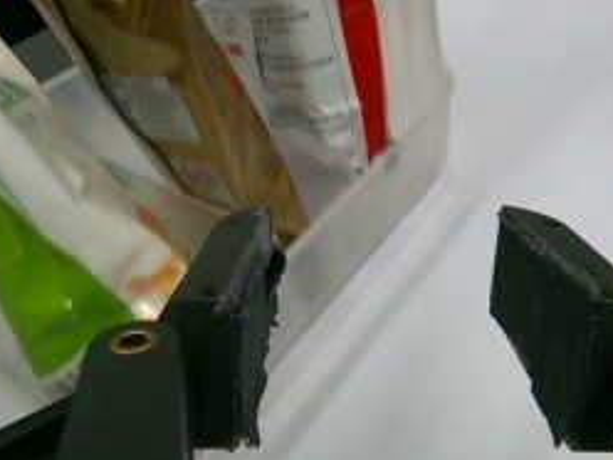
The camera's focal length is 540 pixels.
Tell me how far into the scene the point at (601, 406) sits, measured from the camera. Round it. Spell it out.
seven centimetres
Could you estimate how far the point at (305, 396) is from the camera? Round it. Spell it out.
twenty-one centimetres
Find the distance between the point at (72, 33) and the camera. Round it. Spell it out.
sixteen centimetres
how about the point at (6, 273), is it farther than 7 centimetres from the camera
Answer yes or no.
yes
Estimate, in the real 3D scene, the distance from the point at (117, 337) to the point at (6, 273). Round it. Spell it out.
eleven centimetres
